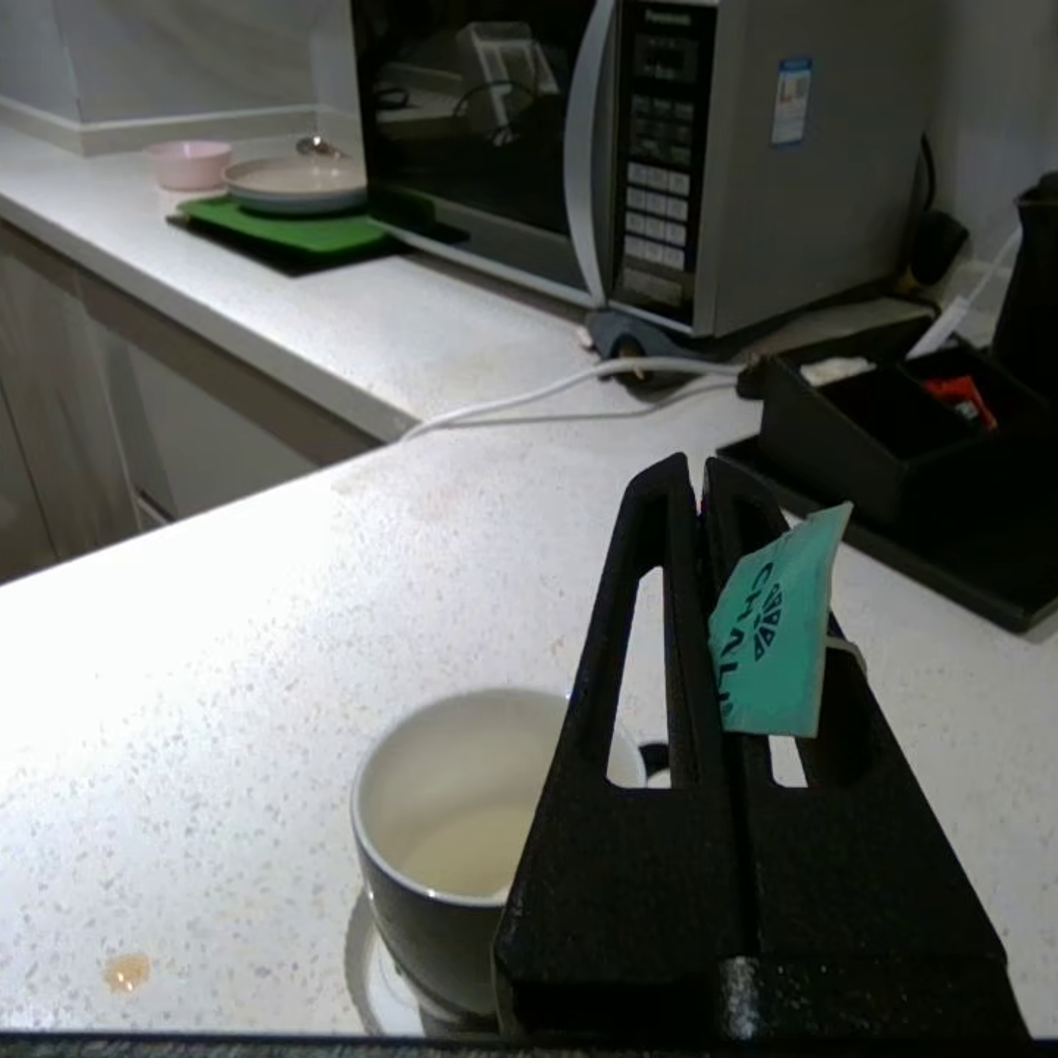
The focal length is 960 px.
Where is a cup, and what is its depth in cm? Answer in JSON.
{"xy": [453, 773], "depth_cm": 33.8}
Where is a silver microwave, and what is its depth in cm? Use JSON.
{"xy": [642, 152], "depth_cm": 76.5}
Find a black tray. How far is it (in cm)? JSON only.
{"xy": [1014, 545], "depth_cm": 59.8}
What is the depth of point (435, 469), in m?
0.67
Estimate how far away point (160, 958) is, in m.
0.35
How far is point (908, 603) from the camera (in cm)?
55.5
